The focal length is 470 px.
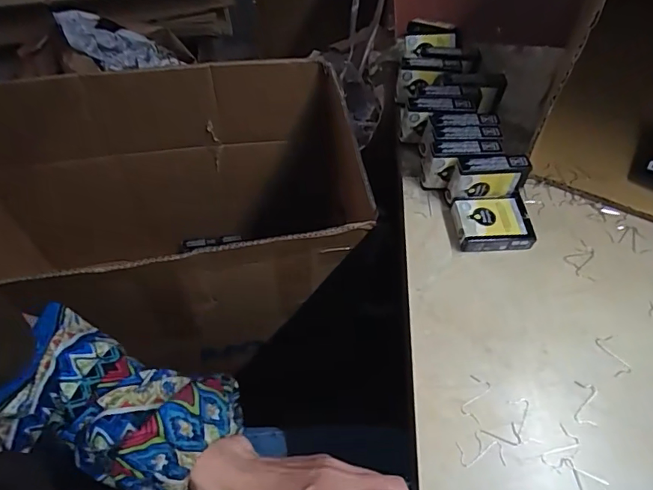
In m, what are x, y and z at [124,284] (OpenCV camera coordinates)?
(-0.227, 0.044, 0.530)

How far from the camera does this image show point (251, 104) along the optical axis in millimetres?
782

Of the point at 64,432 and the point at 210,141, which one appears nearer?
the point at 64,432

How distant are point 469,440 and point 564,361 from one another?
11.5cm

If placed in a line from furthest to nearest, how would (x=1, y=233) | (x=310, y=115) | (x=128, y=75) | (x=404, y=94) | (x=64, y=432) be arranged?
(x=1, y=233)
(x=310, y=115)
(x=128, y=75)
(x=404, y=94)
(x=64, y=432)

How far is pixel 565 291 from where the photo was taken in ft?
1.481

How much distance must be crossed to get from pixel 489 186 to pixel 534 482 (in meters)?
0.268

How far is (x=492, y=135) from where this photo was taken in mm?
488

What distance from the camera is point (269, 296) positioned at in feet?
2.073

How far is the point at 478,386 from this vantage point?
39.6 centimetres

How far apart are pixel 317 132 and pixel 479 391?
0.534 m

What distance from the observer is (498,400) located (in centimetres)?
39.0

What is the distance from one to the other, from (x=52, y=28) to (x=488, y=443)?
3.362 ft

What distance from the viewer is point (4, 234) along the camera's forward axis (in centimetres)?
89.1

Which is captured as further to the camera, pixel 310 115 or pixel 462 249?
pixel 310 115

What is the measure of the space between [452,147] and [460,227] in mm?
81

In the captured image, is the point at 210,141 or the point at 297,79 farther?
the point at 210,141

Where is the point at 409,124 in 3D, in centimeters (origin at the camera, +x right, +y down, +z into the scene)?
(9.4, -13.5, 53.1)

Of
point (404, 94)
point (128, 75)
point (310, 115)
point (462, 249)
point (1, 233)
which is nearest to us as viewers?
point (462, 249)

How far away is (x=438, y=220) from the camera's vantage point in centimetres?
48.8

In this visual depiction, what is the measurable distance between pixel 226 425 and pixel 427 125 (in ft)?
1.186

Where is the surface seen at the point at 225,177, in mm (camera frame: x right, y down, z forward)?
(-191, -127, 887)

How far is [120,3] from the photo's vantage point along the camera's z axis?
36.80 inches
